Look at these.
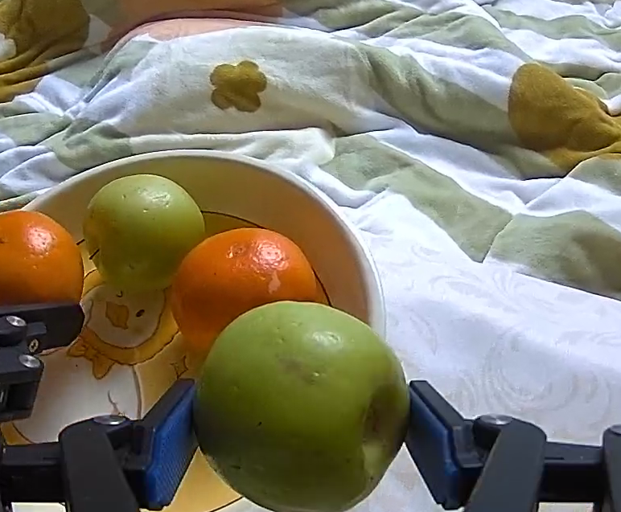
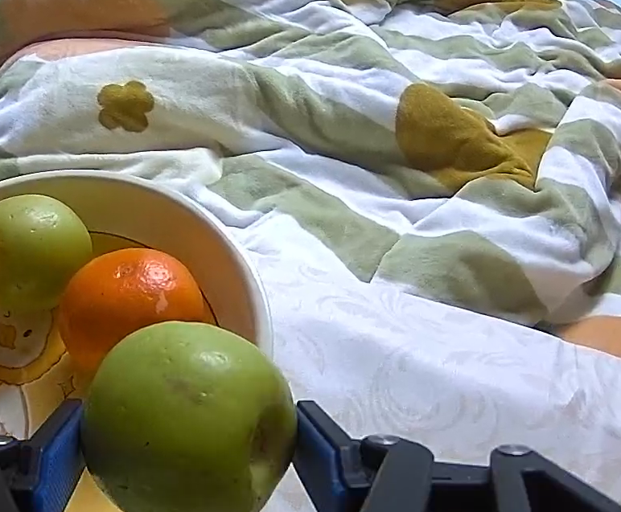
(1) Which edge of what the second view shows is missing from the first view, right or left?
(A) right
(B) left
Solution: (A) right
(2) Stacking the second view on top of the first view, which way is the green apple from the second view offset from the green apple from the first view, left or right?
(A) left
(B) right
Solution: (A) left
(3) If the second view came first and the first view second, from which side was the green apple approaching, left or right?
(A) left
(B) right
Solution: (A) left
